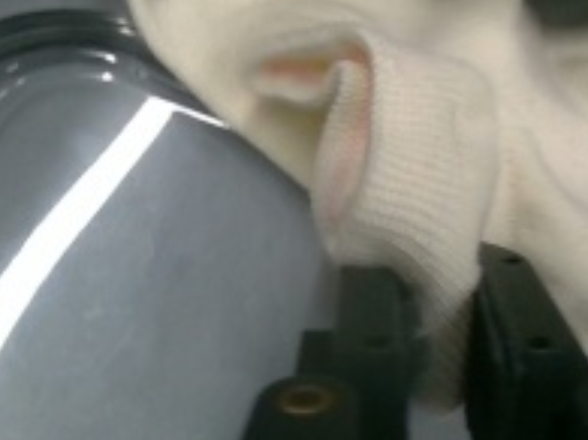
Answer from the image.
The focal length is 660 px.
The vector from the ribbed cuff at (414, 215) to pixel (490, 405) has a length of 2.6cm.
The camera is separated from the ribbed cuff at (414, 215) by 8.5cm.
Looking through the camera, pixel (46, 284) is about 11.2cm away.
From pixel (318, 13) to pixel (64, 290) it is 6.2cm.
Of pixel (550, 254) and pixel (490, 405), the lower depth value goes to pixel (490, 405).
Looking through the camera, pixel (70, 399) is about 10.6cm away.
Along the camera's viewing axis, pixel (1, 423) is 10.3cm out.
